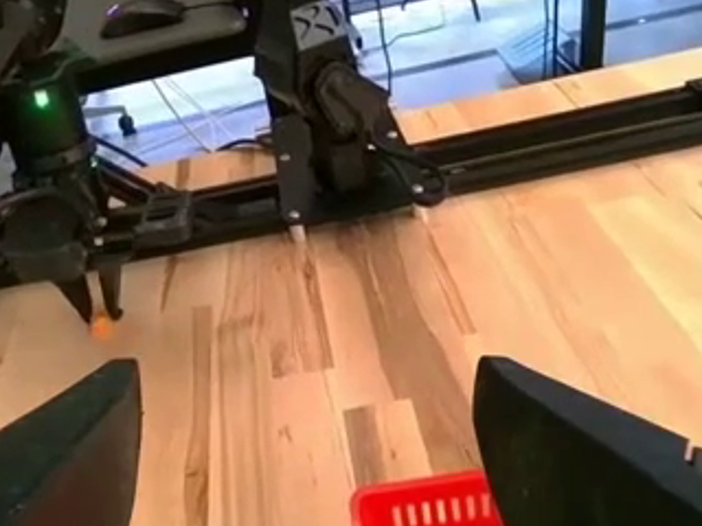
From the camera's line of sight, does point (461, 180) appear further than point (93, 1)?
No

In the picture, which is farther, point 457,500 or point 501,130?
point 501,130

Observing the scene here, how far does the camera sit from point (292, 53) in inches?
21.64

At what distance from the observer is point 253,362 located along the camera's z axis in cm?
50.8

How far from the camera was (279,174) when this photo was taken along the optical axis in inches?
26.10

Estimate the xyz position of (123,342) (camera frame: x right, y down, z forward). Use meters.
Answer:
(-0.179, 0.063, 0.542)

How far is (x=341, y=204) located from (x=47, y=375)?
284 mm

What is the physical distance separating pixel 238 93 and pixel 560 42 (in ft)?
4.139

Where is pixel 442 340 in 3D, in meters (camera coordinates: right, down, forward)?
(0.060, 0.053, 0.502)

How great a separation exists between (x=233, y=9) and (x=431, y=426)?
2.382 feet

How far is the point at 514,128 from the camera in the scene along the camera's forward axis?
0.688m

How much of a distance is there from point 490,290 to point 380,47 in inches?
106.14

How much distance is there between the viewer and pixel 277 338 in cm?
52.5

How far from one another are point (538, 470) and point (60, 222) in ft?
1.444

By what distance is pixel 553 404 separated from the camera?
9.0 centimetres

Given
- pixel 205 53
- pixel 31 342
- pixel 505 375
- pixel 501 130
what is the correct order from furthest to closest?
1. pixel 205 53
2. pixel 501 130
3. pixel 31 342
4. pixel 505 375

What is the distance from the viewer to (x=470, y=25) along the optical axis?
316.0 centimetres

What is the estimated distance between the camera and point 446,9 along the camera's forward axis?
335.3 centimetres

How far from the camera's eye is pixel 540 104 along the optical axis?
743mm

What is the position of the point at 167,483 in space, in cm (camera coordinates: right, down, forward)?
(-11.4, 13.7, 43.0)

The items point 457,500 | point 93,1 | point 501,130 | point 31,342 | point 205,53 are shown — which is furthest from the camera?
point 93,1

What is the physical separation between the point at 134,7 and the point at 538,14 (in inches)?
99.37

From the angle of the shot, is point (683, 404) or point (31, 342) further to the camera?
point (31, 342)
